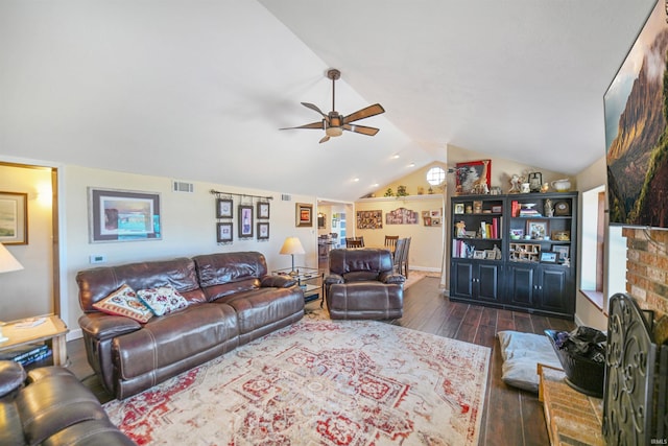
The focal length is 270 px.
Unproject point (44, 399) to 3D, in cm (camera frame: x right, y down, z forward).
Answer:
(-144, 88, 134)

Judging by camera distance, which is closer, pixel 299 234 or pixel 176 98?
pixel 176 98

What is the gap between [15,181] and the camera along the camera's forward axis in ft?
11.8

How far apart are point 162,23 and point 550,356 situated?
177 inches

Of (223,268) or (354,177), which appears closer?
(223,268)

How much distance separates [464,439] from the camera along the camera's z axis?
1.76 m

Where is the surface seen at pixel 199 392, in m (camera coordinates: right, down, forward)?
(-1.11, 1.40, 2.23)

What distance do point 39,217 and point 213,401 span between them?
3834mm

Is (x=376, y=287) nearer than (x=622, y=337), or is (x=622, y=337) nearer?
(x=622, y=337)

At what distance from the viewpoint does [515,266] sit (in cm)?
427

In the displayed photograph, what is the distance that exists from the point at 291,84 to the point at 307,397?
3.14m

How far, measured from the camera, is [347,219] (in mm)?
9086

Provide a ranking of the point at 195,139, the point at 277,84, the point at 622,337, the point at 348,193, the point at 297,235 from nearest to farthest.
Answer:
the point at 622,337
the point at 277,84
the point at 195,139
the point at 297,235
the point at 348,193

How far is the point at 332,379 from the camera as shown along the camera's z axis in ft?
7.82

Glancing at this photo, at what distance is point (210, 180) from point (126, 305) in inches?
102

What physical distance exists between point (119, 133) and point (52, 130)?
532mm

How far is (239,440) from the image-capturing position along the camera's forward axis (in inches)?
68.7

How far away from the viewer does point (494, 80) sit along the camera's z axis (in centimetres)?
210

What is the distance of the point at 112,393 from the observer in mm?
2186

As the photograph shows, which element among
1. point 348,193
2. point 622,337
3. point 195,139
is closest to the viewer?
point 622,337

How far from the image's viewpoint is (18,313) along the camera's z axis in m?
3.50

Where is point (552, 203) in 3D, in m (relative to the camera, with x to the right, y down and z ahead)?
(3.39, -0.31, 4.19)

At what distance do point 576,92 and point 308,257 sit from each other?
233 inches
